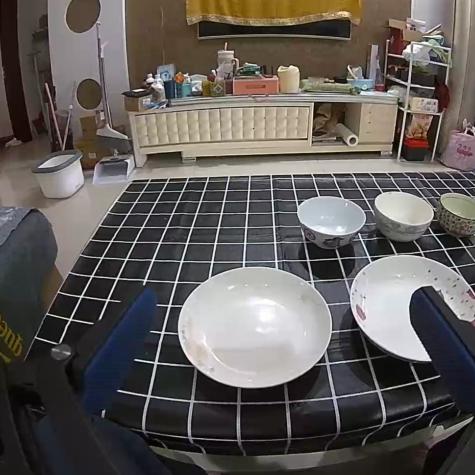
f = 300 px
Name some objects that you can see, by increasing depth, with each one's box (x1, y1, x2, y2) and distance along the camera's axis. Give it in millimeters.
white plate: [178, 267, 332, 388], 338 mm
white bowl: [298, 196, 366, 249], 514 mm
white bowl: [374, 192, 434, 242], 535 mm
white trash bin: [32, 150, 84, 199], 1324 mm
orange box: [79, 111, 106, 139], 1602 mm
white dustpan: [92, 154, 135, 185], 1645 mm
orange box: [388, 19, 424, 43], 1648 mm
orange box: [233, 76, 279, 95], 1652 mm
white TV cabinet: [127, 93, 398, 167], 1740 mm

